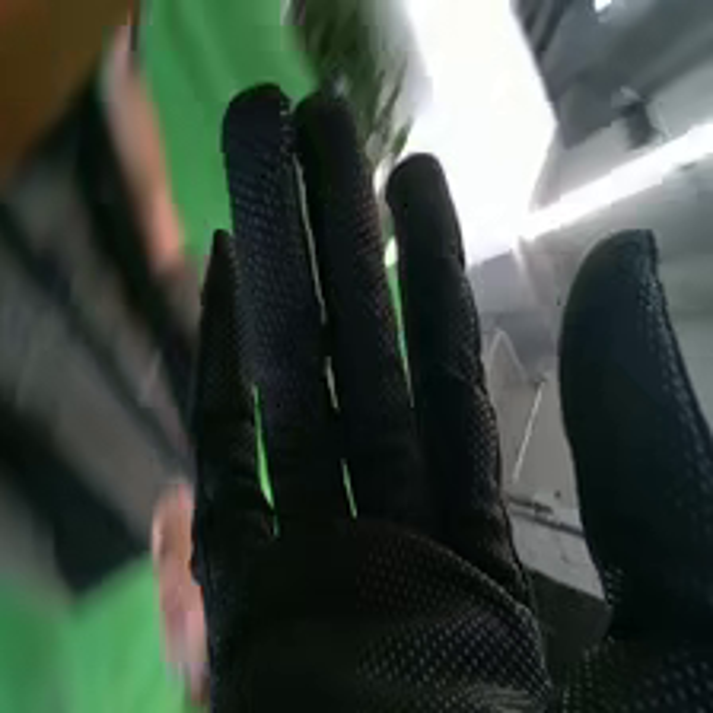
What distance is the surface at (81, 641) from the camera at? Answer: about 1078 millimetres
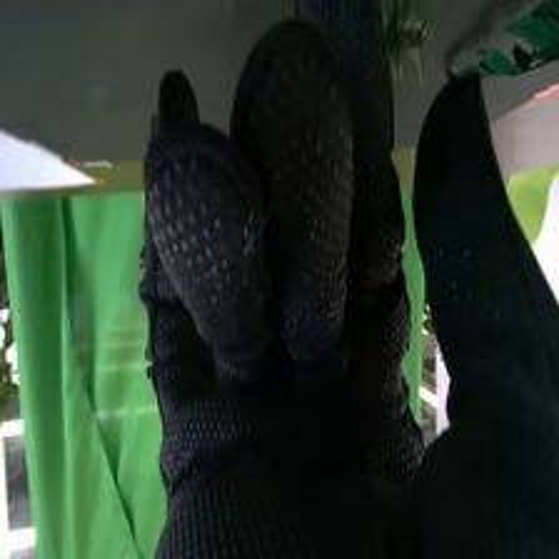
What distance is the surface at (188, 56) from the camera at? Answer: about 139 millimetres
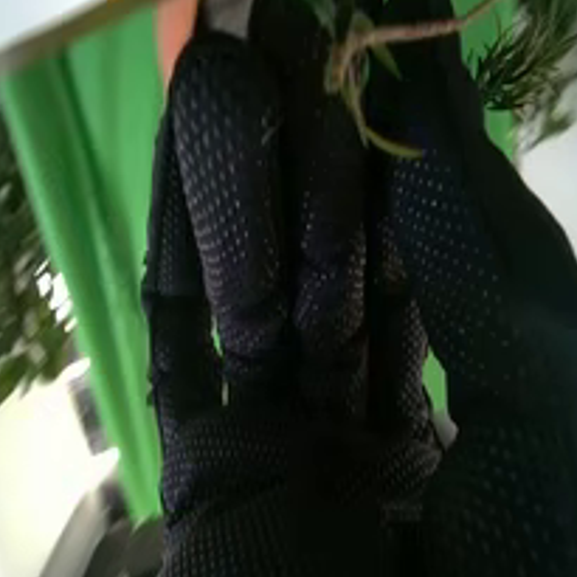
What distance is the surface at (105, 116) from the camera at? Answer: about 1258 millimetres
